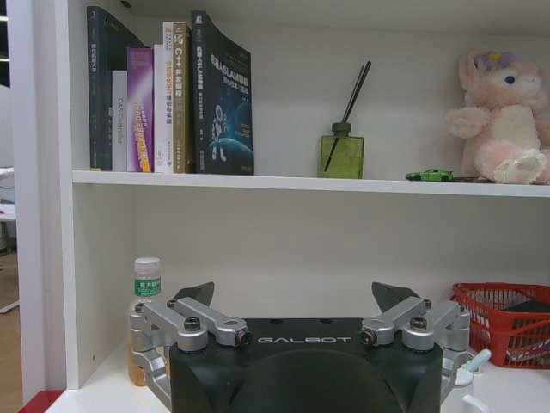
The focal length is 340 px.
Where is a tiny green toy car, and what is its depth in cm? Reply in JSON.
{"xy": [430, 175], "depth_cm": 62.1}
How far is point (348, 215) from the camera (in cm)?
75.9
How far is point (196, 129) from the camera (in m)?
0.55
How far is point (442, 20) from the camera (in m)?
0.67
